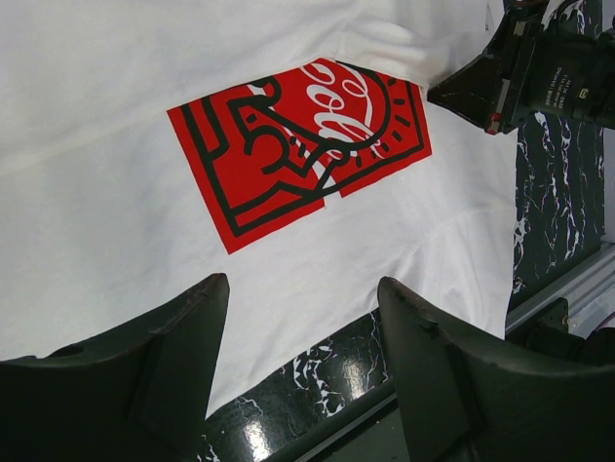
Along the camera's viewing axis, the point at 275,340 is 13.8 in out.
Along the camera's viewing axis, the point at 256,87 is 12.3 in out.
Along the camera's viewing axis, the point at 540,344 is 21.1 in out.
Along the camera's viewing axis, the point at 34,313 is 9.9 in out.
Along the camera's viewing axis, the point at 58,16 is 9.4 in out.
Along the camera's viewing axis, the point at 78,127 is 9.9 in out.
